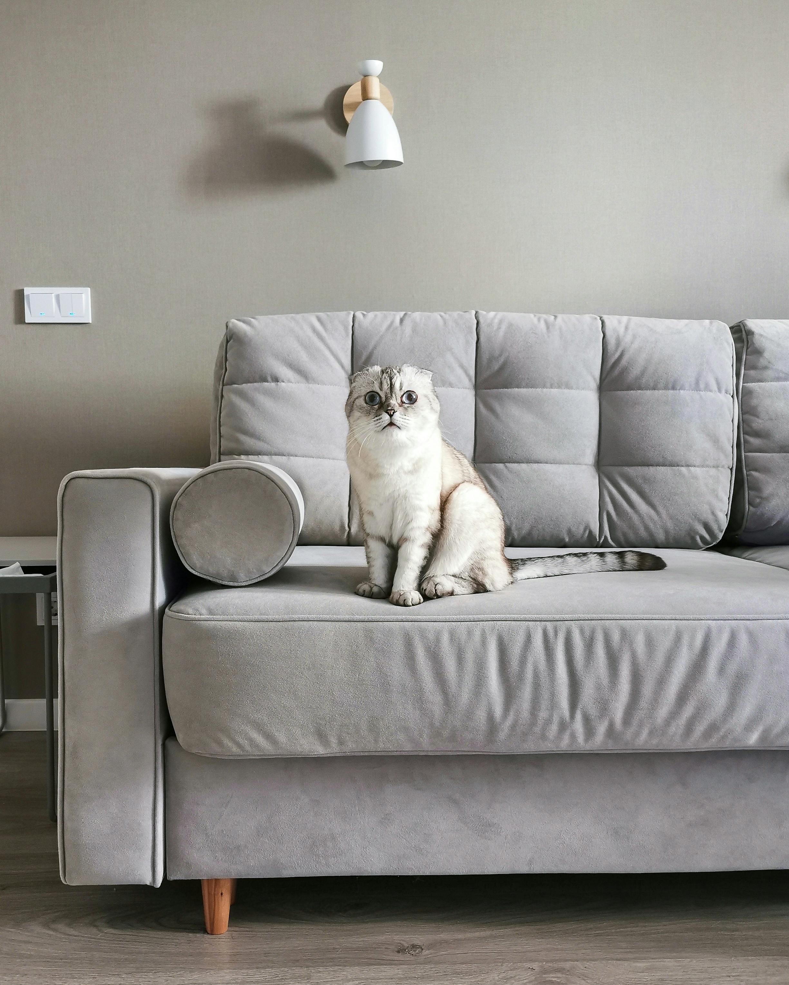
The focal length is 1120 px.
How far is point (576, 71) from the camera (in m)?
2.25
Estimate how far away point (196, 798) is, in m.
1.44
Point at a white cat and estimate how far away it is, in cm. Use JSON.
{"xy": [434, 501], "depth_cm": 152.2}
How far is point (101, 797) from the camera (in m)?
1.42
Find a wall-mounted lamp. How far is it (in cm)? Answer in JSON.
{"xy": [371, 121], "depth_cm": 210.8}
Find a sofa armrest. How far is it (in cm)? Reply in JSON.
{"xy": [113, 670], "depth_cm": 141.7}
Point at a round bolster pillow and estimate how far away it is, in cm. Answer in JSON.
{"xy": [237, 521], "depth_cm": 146.2}
